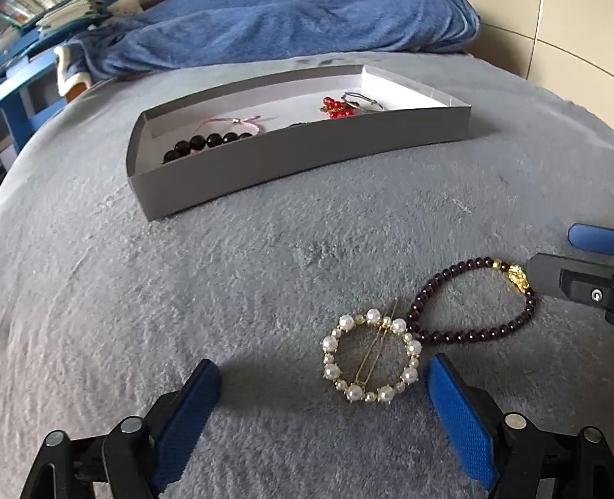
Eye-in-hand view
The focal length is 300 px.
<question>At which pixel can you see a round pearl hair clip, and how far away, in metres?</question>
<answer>(372, 356), 0.113 m</answer>
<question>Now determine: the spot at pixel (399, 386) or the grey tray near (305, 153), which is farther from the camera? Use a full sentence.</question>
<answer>Between the grey tray near (305, 153) and the spot at pixel (399, 386), the one that lies farther from the camera is the grey tray near (305, 153).</answer>
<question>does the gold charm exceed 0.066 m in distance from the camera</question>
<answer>yes</answer>
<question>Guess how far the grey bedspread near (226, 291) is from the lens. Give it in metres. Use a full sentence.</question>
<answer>The grey bedspread near (226, 291) is at a depth of 0.140 m.</answer>
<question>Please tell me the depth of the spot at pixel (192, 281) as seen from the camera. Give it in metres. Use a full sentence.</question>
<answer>In this image, the depth of the spot at pixel (192, 281) is roughly 0.147 m.</answer>
